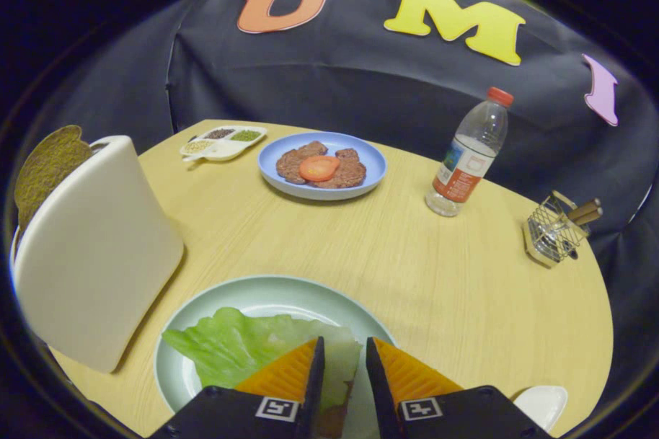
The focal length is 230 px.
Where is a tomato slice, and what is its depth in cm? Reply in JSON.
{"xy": [318, 168], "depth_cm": 32.5}
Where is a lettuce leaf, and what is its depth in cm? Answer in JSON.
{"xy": [227, 344], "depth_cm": 13.8}
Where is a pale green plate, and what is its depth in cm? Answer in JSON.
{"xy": [285, 290], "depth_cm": 19.2}
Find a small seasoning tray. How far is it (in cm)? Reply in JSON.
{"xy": [223, 142], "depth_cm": 37.1}
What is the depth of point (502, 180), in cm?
55.3
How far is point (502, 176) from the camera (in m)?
0.54
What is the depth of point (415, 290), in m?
0.23
